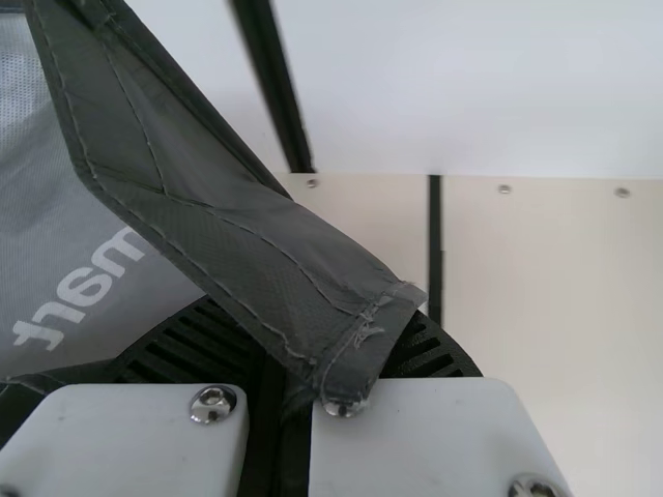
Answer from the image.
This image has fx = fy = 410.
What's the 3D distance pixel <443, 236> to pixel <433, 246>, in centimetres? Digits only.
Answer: 2.0
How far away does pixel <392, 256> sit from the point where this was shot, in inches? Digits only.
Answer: 19.8
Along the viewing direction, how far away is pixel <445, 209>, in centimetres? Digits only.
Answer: 52.5
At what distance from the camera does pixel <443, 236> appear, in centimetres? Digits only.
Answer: 50.8
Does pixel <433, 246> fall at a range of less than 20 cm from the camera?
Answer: No
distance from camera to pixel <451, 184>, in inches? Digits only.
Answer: 21.3
